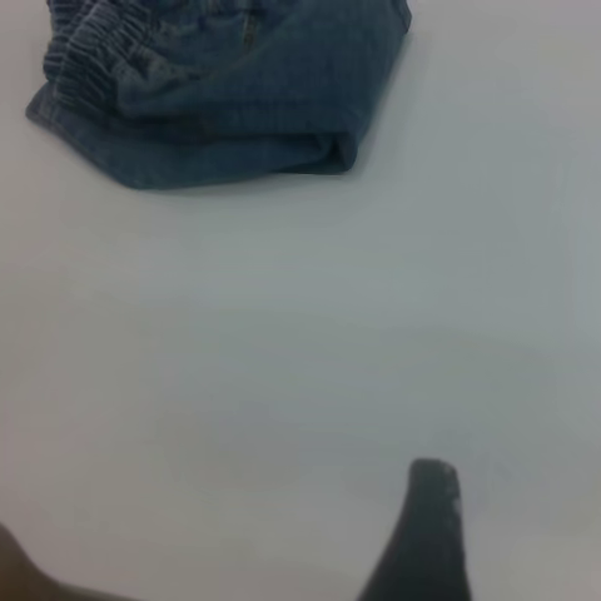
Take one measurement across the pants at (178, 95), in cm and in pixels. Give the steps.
Physical size ≈ 26.3 cm
Endpoints: (35, 95), (381, 95)
Size in the image = 381 − 35 = 346 px
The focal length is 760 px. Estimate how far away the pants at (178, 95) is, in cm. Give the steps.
Depth = focal length × physical size / size in the image = 760 × 26.3 / 346 = 57.8 cm
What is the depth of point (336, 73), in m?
0.54
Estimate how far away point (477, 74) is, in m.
0.59
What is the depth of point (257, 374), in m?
0.45
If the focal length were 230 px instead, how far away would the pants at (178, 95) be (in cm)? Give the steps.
Depth = focal length × physical size / size in the image = 230 × 26.3 / 346 = 17.5 cm
